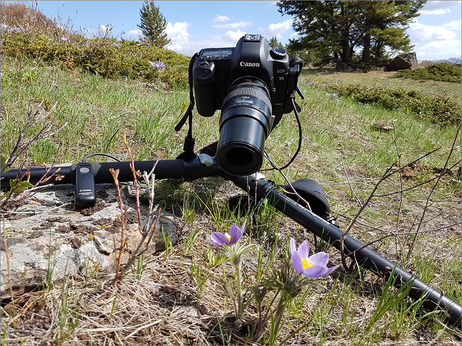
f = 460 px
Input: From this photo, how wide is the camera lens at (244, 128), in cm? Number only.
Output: 6
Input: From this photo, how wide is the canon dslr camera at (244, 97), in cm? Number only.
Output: 13
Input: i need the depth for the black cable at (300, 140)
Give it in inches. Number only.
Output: 25
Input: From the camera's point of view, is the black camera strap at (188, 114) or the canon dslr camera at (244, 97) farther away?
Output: black camera strap
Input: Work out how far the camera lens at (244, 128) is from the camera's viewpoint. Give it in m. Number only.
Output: 0.55
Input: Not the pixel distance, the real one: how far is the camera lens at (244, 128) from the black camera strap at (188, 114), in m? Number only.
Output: 0.15
